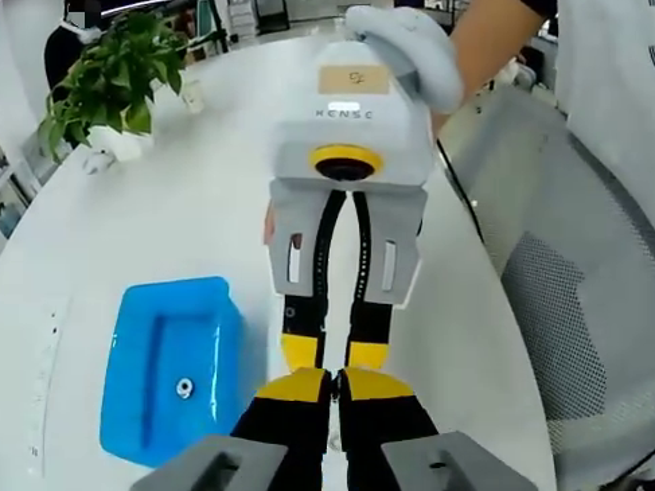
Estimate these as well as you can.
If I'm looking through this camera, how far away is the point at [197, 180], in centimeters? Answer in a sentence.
From the lens, the point at [197, 180] is about 43.3 cm away.
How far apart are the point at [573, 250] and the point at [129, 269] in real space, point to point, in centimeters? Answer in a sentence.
The vector from the point at [573, 250] to the point at [129, 269] has a length of 54.2 cm.
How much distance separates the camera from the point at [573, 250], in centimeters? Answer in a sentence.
The camera is separated from the point at [573, 250] by 21.3 cm.
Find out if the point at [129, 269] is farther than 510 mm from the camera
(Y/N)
N
